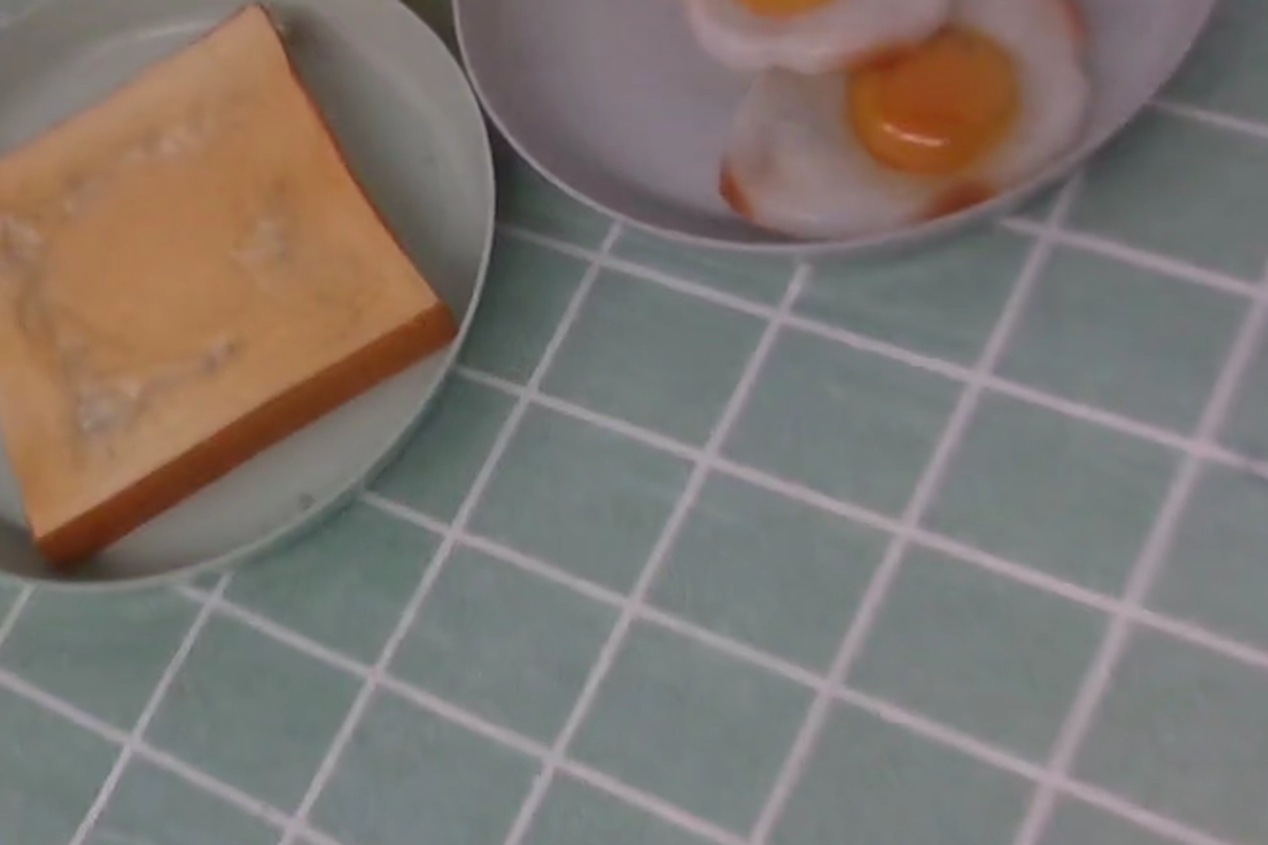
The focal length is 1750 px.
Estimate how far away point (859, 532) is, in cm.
40.4
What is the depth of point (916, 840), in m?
0.37
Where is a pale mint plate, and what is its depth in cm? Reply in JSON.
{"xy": [375, 64], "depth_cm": 47.9}
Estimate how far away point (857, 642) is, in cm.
39.4
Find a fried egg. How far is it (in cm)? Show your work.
Position in the image: (873, 146)
Edges: (745, 215), (1080, 20)
Size in the image = sqrt((1080 - 745)**2 + (215 - 20)**2) = 388 px
Real size ~ 9.3 cm
Depth = focal length * real size / size in the image = 1750 * 9.3 / 388 = 41.9 cm
